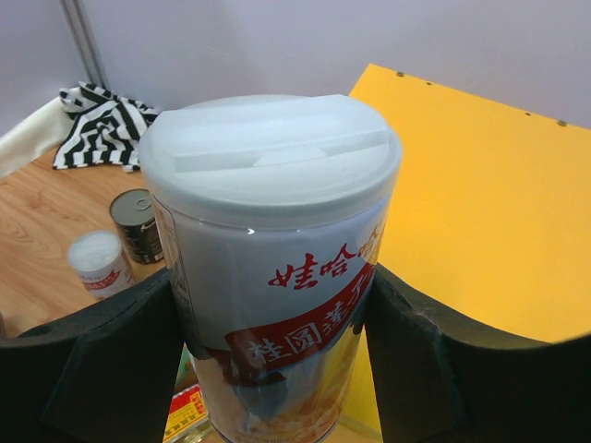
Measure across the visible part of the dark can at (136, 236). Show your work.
Actual size ≈ 12.3 cm
Edges: (126, 191), (143, 264)
Apparent size = sqrt((143 - 126)^2 + (264 - 191)^2) = 75 px
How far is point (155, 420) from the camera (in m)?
0.107
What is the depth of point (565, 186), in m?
0.293
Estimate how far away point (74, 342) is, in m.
0.068
